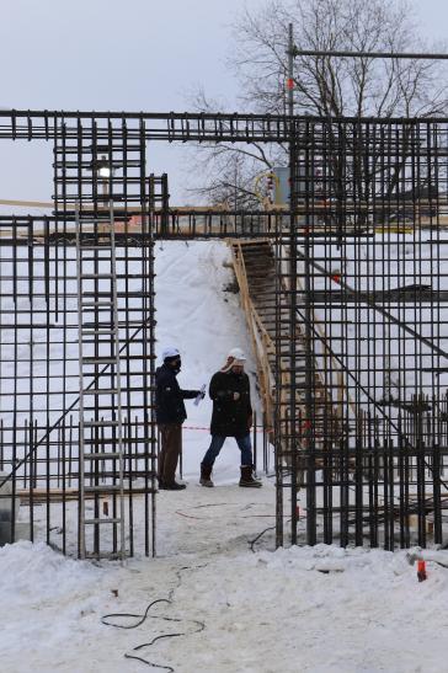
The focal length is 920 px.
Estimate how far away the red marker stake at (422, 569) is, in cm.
718.4
